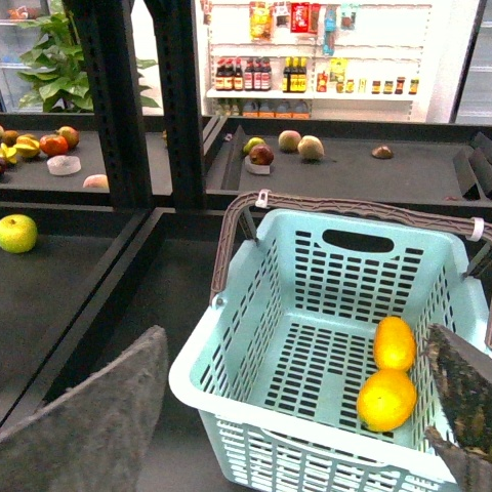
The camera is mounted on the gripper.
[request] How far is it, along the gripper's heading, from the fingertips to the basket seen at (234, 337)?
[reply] 29.0 cm.
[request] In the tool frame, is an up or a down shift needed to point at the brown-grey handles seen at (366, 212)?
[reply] Down.
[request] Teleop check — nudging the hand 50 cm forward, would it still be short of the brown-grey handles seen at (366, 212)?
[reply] No.
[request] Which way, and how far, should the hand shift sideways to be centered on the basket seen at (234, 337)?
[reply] Left by 3.2 cm.
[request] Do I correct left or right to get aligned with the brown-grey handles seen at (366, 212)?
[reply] Right.
